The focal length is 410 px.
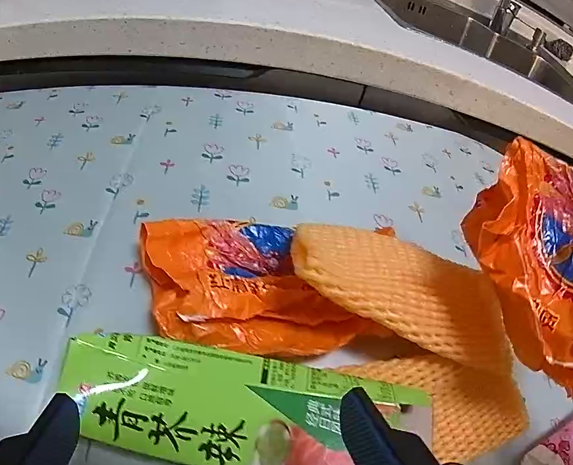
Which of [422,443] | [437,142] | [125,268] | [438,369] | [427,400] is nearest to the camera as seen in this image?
[422,443]

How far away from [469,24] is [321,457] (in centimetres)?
95.9

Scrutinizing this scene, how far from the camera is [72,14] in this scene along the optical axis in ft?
1.014

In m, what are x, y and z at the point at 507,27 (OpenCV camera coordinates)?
(0.536, -0.486, 0.759)

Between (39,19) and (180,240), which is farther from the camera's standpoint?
(39,19)

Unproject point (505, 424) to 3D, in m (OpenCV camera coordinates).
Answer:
(0.127, 0.098, 0.183)

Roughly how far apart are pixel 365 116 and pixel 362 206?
13.9 centimetres

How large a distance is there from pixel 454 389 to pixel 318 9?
1.322 feet

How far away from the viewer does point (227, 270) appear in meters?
0.207

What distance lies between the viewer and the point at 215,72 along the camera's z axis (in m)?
0.370

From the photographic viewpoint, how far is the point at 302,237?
0.197m

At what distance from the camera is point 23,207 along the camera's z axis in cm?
23.5

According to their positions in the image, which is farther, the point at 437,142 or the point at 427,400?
the point at 437,142

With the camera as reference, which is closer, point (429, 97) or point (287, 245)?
point (287, 245)

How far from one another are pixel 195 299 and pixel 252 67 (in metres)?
0.270

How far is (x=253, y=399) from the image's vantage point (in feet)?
0.511

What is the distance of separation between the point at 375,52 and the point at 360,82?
0.036m

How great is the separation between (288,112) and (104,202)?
0.632ft

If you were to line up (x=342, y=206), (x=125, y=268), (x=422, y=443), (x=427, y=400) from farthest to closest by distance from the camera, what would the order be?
(x=342, y=206) → (x=125, y=268) → (x=427, y=400) → (x=422, y=443)

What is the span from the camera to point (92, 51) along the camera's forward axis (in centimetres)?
32.9

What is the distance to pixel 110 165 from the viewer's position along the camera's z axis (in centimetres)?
27.6

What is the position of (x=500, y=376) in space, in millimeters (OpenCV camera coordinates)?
(125, 75, 197)

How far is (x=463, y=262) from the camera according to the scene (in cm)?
28.6
